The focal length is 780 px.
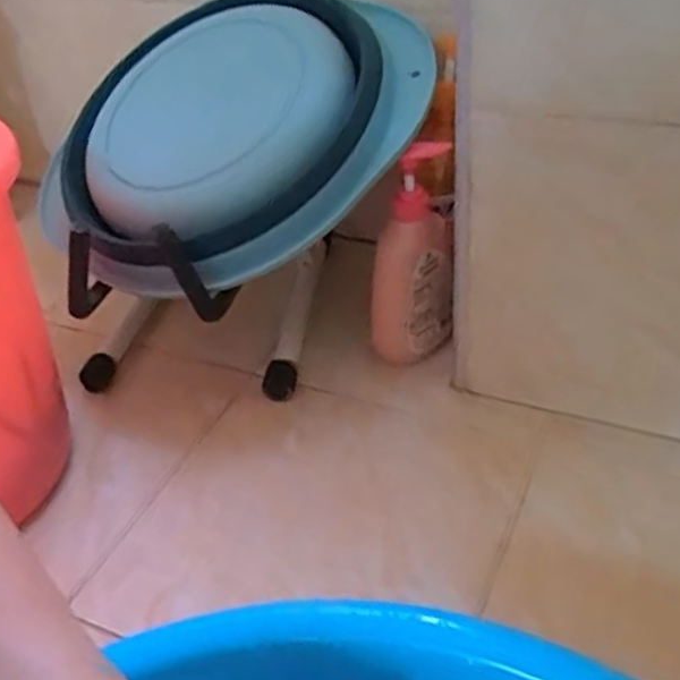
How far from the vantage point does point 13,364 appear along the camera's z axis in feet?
1.984

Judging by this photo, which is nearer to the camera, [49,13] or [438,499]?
[438,499]

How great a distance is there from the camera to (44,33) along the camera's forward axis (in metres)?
1.031

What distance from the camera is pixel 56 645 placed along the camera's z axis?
10.72 inches

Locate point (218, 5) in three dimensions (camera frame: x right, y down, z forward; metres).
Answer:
(-0.124, -0.340, 0.787)

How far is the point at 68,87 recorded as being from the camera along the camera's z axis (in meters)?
1.064

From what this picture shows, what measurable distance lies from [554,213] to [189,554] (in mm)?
410

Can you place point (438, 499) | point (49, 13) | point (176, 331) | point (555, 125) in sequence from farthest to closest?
1. point (49, 13)
2. point (176, 331)
3. point (438, 499)
4. point (555, 125)

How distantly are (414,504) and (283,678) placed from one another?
273 mm

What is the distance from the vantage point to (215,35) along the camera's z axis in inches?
30.71

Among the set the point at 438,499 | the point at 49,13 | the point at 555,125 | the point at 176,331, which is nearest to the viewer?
the point at 555,125

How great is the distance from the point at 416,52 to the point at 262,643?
53.3 cm

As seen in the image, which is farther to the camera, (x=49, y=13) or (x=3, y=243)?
(x=49, y=13)

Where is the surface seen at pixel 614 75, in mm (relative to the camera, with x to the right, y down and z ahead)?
(186, -179, 530)

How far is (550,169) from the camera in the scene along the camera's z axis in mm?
597

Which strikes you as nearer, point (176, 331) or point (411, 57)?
point (411, 57)

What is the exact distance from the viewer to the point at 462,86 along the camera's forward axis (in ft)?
1.901

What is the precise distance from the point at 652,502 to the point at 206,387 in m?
0.441

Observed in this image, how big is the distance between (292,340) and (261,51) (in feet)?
0.968

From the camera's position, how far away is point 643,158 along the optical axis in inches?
22.28

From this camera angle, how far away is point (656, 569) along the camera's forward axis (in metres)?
0.596

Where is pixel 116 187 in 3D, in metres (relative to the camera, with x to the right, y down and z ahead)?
(-0.210, -0.143, 0.728)

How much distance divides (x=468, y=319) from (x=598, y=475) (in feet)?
0.587
